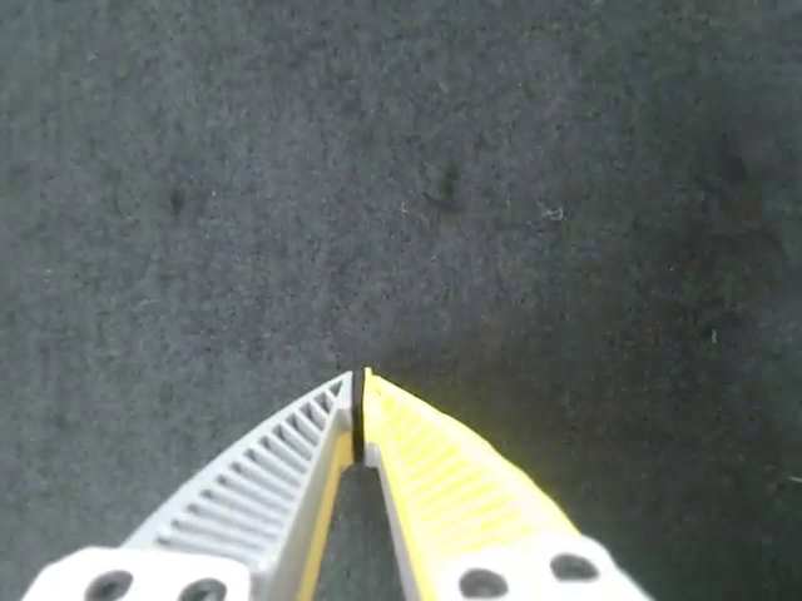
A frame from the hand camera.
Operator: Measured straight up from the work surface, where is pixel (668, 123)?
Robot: 0.000 m
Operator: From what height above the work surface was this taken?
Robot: 0.135 m
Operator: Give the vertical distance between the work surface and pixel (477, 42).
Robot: 0.000 m
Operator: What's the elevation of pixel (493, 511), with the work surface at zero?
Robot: 0.049 m
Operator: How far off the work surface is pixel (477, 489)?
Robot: 0.044 m
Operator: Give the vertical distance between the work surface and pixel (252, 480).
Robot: 0.043 m
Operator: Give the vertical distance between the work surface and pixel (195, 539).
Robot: 0.055 m
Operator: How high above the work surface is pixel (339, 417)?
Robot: 0.026 m
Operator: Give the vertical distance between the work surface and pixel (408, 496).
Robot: 0.042 m
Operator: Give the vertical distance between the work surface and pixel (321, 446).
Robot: 0.036 m
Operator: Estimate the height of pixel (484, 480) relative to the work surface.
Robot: 0.043 m
